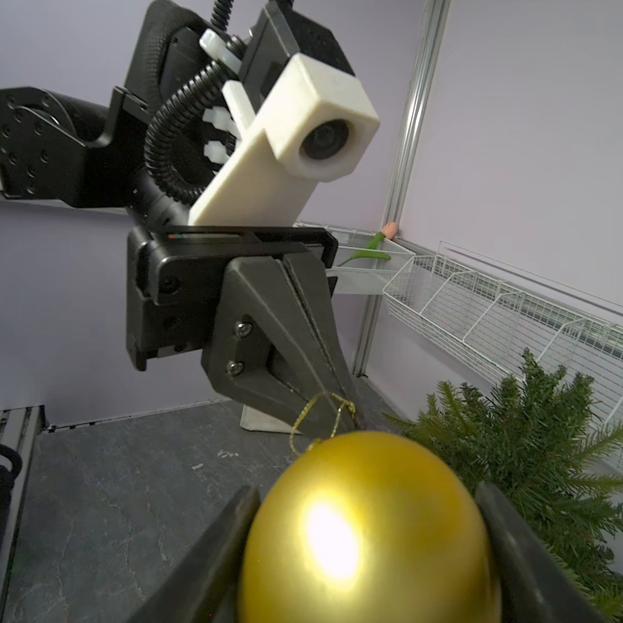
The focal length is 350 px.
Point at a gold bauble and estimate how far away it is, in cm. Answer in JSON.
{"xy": [368, 555], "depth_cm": 6.6}
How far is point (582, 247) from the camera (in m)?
0.591
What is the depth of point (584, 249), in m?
0.589
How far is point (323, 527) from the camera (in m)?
0.070
